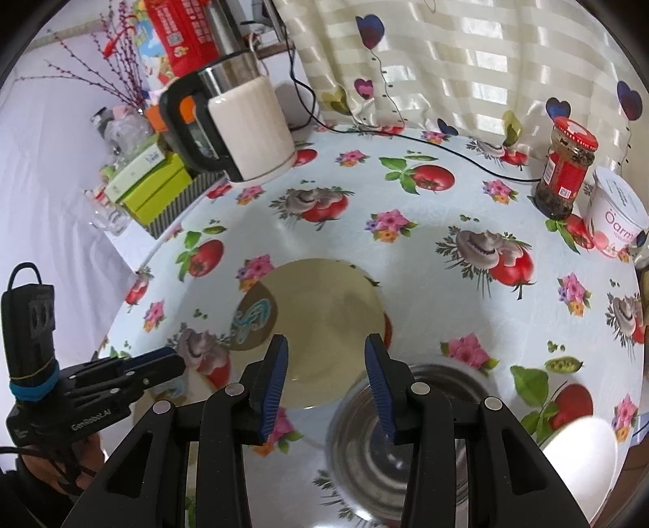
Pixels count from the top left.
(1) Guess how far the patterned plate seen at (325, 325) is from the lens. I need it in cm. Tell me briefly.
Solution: About 23 centimetres from the camera.
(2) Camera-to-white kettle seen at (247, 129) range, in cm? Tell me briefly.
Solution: Around 33 centimetres.
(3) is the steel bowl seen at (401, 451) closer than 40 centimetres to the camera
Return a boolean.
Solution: true
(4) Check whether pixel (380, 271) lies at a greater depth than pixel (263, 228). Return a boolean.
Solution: false
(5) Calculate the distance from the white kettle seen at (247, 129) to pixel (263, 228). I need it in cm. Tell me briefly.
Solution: That's roughly 17 centimetres.
